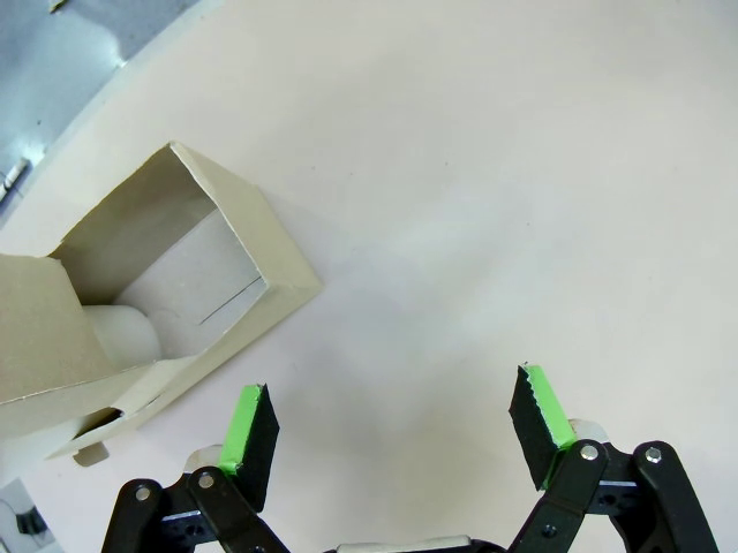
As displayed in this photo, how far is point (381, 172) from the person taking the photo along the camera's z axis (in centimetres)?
24.5

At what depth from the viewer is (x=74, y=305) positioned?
6.45 inches

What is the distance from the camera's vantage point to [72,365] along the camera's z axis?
136 millimetres

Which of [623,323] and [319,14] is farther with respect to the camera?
[319,14]

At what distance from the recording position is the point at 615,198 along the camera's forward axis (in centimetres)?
22.2

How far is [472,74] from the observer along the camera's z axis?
0.787ft

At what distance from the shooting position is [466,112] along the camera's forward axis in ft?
0.79

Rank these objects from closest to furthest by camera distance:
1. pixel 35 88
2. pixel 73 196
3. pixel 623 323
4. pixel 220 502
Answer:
pixel 220 502, pixel 623 323, pixel 73 196, pixel 35 88

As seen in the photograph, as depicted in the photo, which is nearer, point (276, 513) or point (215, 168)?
point (215, 168)

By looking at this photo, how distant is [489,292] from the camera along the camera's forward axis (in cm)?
23.2

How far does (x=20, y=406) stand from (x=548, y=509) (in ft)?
0.53

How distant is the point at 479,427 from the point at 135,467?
0.822ft

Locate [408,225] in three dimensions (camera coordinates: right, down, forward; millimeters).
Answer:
(23, -33, 241)

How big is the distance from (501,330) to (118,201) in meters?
0.22

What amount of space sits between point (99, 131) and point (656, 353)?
17.43 inches

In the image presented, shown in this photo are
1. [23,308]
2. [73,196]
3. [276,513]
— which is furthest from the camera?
[73,196]

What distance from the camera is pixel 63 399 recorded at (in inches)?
5.07

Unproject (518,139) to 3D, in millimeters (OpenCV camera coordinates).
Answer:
(91, -87, 233)

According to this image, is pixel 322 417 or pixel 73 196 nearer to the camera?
pixel 322 417

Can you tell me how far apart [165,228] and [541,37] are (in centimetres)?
27.7

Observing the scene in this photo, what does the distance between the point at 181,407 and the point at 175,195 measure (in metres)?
0.14

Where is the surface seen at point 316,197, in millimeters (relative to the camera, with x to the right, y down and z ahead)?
(-32, -52, 251)

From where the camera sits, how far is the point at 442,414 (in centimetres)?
23.2
